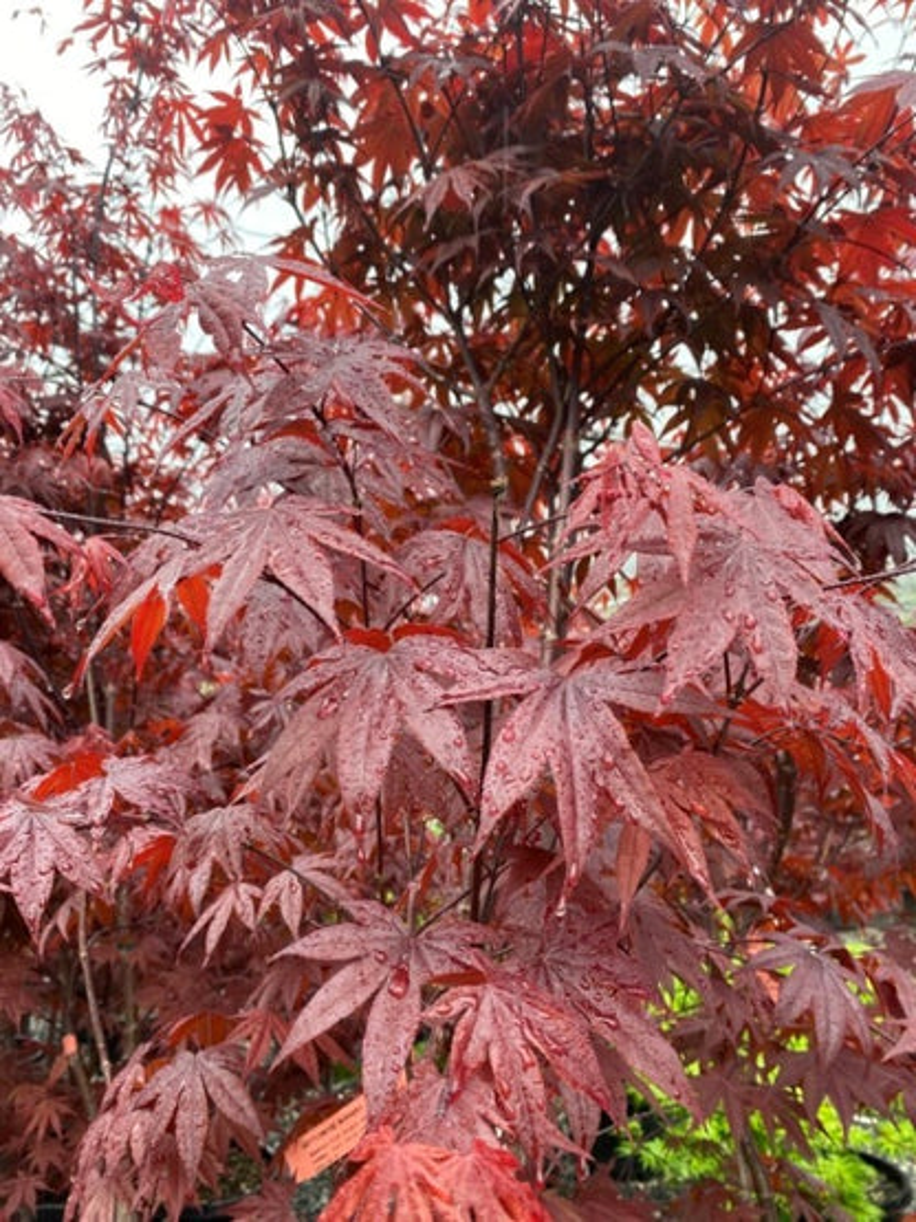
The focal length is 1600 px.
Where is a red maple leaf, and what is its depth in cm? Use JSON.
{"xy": [578, 756], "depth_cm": 53.8}
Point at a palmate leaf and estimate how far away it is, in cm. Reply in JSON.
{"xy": [241, 566], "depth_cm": 58.7}
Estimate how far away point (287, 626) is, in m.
0.75
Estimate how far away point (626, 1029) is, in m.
0.59
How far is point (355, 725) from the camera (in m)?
0.57
